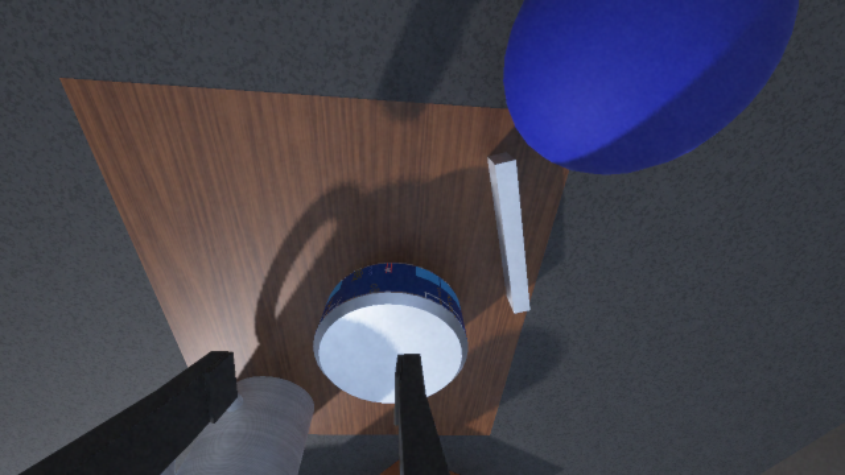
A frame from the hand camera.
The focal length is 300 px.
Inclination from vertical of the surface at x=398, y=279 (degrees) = 0
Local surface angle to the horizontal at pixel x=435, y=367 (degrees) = 0
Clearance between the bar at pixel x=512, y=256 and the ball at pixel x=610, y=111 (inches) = 0.5
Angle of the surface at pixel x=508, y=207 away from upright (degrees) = 89
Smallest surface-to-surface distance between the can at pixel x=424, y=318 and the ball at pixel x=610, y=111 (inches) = 3.3
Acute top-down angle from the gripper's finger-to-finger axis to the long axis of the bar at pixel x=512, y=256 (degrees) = 75
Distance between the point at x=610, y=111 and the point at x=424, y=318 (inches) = 4.5
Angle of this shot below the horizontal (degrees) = 62
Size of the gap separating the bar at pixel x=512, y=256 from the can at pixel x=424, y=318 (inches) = 1.2
